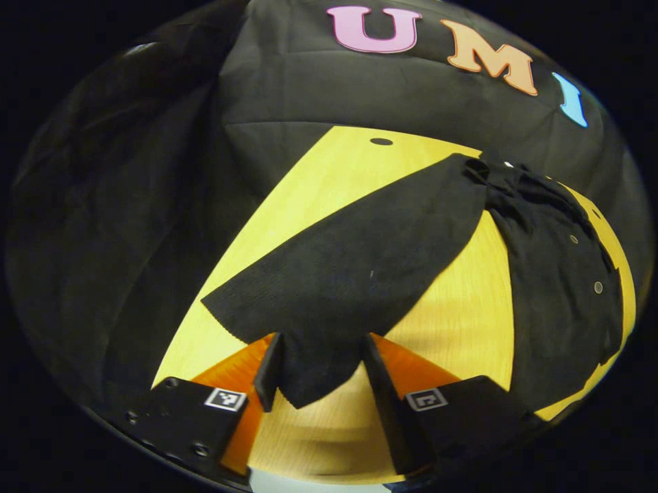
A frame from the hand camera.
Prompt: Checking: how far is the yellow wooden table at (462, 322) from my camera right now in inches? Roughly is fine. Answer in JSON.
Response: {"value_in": 6}

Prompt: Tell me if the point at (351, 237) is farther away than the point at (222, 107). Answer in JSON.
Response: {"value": false}

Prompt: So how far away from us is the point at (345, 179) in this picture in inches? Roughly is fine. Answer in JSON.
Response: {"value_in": 12}

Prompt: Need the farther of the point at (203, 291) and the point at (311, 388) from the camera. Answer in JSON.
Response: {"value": "point at (203, 291)"}

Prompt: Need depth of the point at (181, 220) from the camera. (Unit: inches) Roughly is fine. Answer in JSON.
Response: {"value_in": 21}

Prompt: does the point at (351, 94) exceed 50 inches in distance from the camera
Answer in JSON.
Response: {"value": false}

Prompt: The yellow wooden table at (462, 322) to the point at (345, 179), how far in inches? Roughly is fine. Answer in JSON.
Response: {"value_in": 10}

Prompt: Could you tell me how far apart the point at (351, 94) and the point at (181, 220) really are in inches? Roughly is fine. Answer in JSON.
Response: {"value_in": 27}

